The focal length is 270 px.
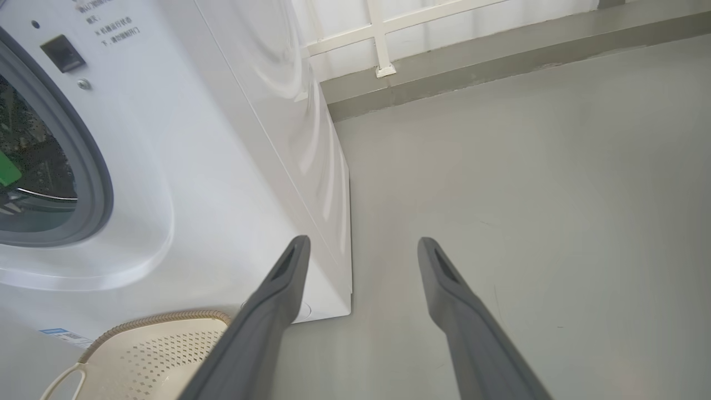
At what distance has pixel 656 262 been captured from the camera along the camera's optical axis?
39.1 centimetres

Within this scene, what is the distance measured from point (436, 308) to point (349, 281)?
404mm

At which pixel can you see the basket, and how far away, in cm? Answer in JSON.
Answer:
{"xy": [161, 347], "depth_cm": 44.2}

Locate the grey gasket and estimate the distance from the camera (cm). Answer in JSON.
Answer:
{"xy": [83, 166], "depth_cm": 24.7}

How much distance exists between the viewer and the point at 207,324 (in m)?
0.41

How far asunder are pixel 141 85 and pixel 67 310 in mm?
451

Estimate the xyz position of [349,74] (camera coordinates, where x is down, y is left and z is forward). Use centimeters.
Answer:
(-47.9, 2.6, 106.3)

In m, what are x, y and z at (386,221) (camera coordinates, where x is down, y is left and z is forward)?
(0.051, -0.066, 0.598)

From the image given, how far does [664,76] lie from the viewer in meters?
0.69

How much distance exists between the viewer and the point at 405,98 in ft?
3.13

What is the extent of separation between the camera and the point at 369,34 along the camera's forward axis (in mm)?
904

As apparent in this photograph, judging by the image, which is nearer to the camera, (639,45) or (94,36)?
(94,36)

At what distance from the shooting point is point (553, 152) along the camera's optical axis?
0.61 m

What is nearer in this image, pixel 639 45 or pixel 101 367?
pixel 101 367

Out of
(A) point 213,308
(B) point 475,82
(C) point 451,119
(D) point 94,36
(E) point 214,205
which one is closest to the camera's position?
(D) point 94,36

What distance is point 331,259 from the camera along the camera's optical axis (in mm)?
405

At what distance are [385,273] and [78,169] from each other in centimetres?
44.2

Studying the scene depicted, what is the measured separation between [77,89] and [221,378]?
266mm

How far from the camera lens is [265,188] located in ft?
0.85
